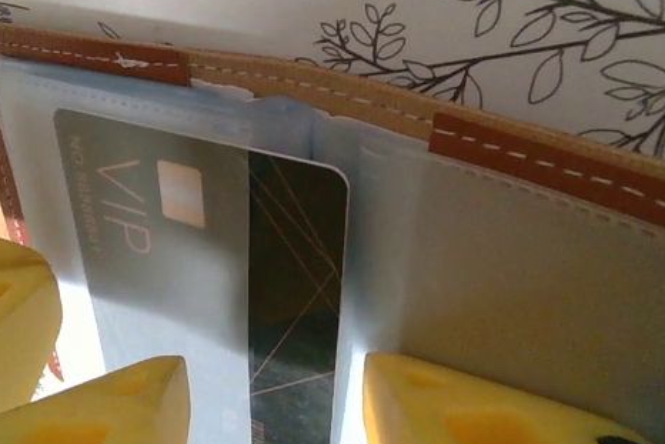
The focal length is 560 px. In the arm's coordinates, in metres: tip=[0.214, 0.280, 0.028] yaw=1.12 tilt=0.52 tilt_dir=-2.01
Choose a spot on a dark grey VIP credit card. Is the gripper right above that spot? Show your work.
Dark grey VIP credit card: at (196, 239)
Going straight down, the gripper lands at: (291, 358)
Offset right in the image ≈ -0.018 m
Offset up in the image ≈ 0.019 m
Image right, in the arm's axes = (cos(yaw), sin(yaw)) = (cos(1.12), sin(1.12)) = (0.436, 0.900)
Image up, in the arm's axes = (-sin(yaw), cos(yaw)) = (-0.900, 0.436)
Move = offset right × image right + offset up × image up = -0.018 × (0.436, 0.900) + 0.019 × (-0.900, 0.436) = (-0.025, -0.008) m
New position = tip + move = (0.214, 0.280) + (-0.025, -0.008) = (0.189, 0.272) m
Length of the move = √((-0.025)² + (-0.008)²) = 0.026 m
Lined up (within 0.02 m)? 0.026 ≥ 0.02, so no
